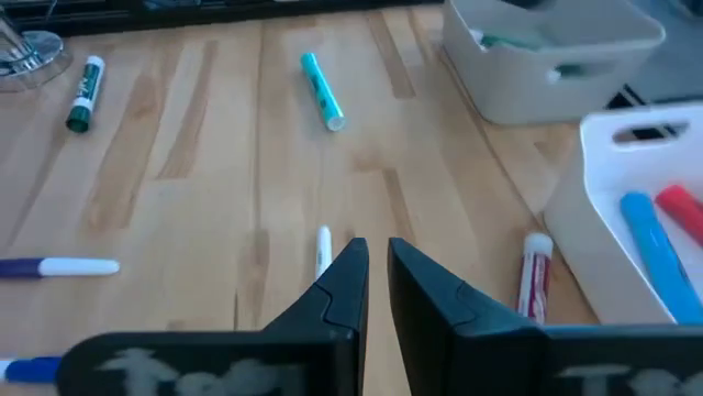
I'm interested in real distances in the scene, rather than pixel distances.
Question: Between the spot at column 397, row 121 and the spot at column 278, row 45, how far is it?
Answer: Straight line: 20.1 centimeters.

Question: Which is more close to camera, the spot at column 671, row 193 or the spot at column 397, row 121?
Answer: The spot at column 671, row 193 is in front.

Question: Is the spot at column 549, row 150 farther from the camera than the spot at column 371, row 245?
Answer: Yes

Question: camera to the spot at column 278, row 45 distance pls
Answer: Roughly 44.6 centimeters.

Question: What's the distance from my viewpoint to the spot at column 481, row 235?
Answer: Close to 27.0 centimeters.

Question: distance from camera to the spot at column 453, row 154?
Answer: The depth is 32.3 centimeters.

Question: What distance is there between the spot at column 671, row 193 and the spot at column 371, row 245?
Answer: Estimated: 23.0 centimeters.

